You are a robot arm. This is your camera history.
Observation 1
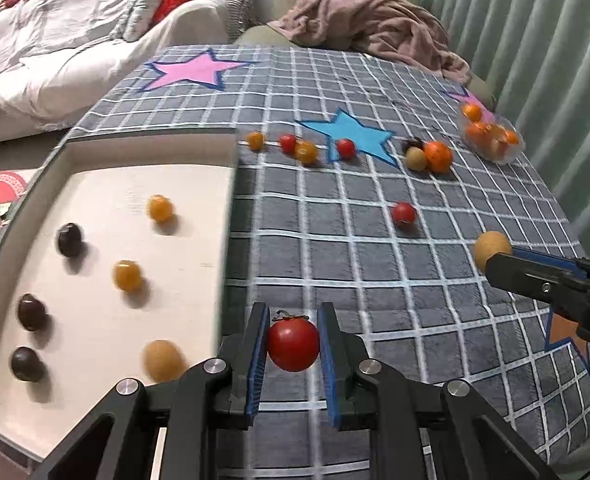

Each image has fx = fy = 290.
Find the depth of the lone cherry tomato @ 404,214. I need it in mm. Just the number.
242

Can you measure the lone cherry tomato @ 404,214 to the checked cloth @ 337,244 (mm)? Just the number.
69

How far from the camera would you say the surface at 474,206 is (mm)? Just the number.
284

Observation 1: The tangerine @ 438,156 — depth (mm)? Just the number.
292

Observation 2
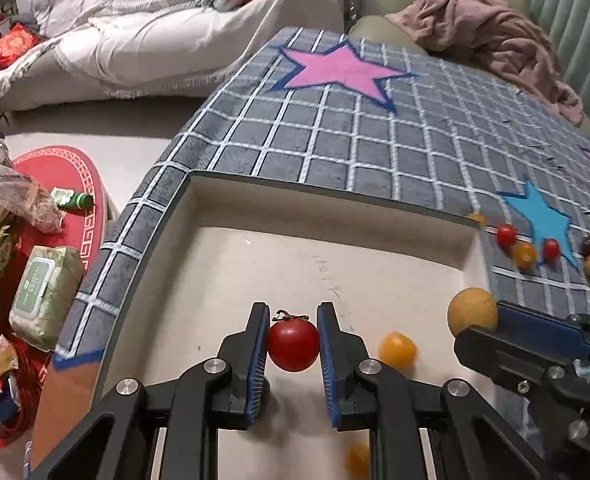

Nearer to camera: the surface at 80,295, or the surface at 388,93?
surface at 80,295

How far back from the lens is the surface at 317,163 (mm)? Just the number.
242

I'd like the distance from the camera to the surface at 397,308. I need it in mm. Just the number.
172

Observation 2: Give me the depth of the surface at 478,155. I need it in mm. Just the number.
268

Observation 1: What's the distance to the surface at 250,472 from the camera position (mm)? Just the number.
125

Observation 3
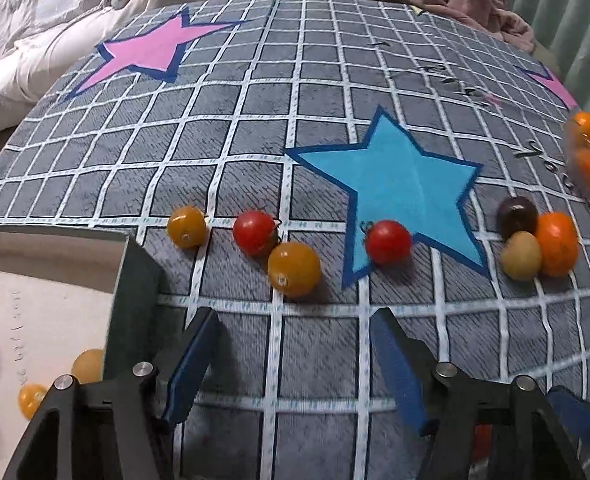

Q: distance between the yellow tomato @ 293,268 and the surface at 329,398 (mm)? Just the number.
57

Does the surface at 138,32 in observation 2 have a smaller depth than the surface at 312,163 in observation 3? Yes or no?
No

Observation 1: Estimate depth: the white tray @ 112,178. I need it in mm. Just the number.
246

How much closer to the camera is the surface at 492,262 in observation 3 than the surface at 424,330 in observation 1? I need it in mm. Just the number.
55

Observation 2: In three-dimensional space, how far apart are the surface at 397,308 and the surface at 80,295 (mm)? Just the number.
215

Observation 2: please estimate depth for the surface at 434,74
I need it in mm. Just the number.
381

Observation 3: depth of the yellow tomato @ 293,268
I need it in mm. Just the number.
117

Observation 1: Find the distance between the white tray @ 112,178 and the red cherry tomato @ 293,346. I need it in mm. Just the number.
253

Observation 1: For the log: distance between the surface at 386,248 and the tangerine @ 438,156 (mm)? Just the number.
147

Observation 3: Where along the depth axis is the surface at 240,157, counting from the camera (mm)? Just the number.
165

